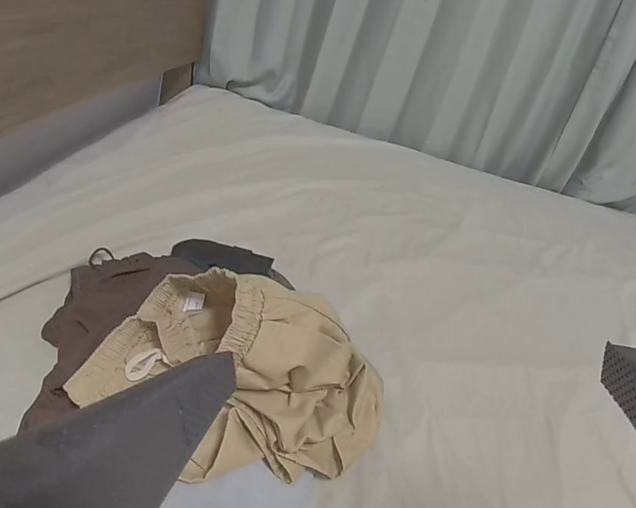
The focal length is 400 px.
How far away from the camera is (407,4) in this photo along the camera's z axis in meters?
1.085

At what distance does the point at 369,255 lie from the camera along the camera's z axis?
2.552ft

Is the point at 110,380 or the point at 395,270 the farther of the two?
the point at 395,270

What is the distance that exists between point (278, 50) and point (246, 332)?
3.734 ft

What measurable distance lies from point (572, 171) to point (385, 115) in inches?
30.76

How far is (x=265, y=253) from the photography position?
710 millimetres

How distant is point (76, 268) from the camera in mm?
538

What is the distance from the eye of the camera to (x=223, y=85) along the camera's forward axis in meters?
1.290

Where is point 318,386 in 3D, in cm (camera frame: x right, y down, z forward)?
(-0.2, 14.6, 44.5)

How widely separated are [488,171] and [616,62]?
0.655 metres

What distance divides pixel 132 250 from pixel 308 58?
0.962m

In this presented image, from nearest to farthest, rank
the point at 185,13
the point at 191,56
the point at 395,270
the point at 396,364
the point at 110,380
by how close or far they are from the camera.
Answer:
the point at 110,380 < the point at 396,364 < the point at 395,270 < the point at 185,13 < the point at 191,56

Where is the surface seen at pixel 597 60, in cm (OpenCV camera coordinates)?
(98.9, -66.4, 106.4)

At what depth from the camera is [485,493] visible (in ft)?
1.411

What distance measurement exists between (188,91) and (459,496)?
128.2 centimetres

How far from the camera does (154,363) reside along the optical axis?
1.398 feet

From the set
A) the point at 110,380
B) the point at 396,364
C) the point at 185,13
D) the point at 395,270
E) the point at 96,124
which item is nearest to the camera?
the point at 110,380

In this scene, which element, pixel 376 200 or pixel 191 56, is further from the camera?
pixel 191 56

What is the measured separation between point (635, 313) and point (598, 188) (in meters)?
0.795

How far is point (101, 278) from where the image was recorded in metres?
0.515

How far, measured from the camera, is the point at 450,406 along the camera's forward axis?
52.9cm

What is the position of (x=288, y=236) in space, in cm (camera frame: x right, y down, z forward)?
(-5.7, -3.3, 77.0)
